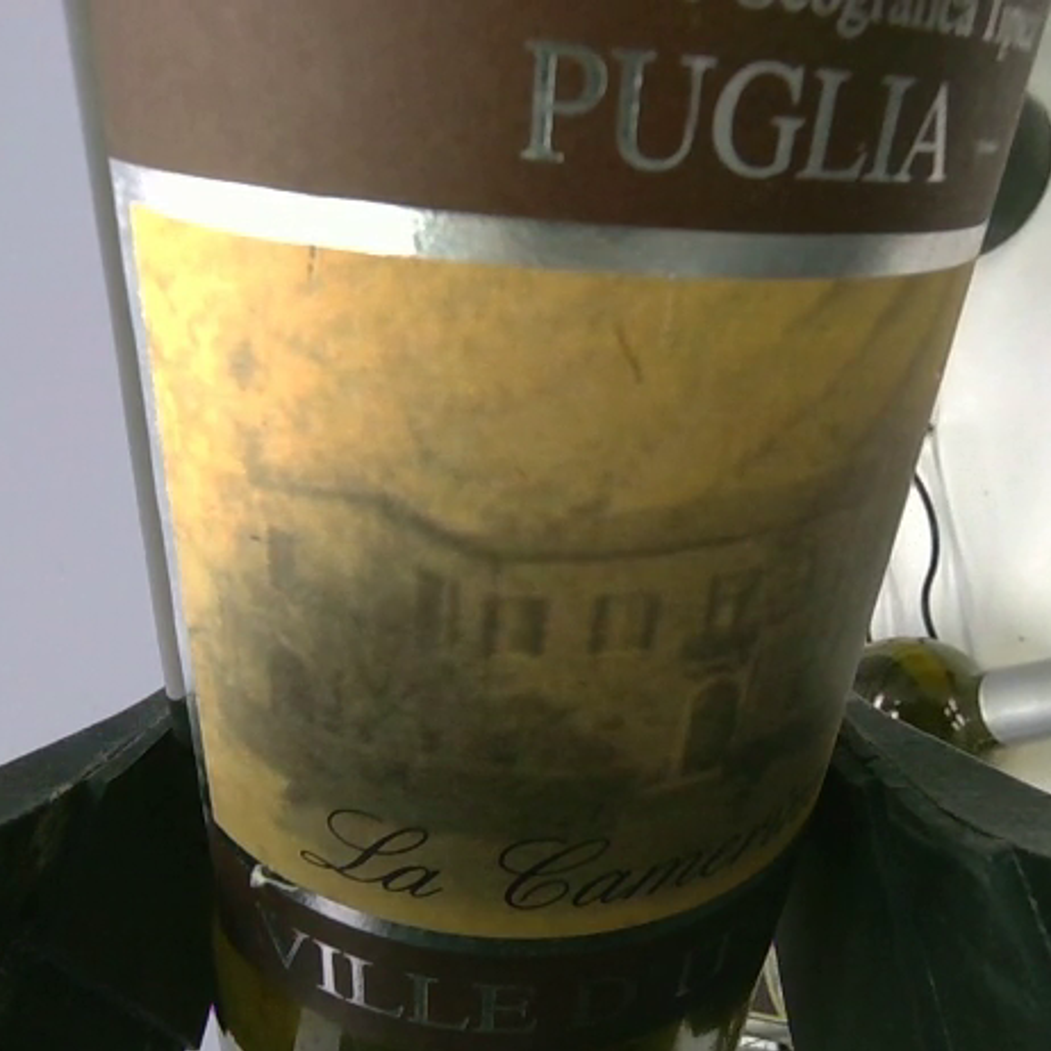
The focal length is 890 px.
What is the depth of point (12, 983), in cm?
7.4
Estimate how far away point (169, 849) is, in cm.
10.4
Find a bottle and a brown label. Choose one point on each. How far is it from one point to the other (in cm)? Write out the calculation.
Bottle: at (538, 317), depth ≈ 5.2 cm
Brown label: at (724, 114), depth ≈ 4.9 cm
Difference in the image plane ≈ 1.5 cm
Depth difference = 5.2 − 4.9 = 0.3 cm
Distance = √(difference in the image plane² + depth difference²) = √(1.5² + 0.3²) = 1.5 cm
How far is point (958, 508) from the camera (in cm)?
40.4
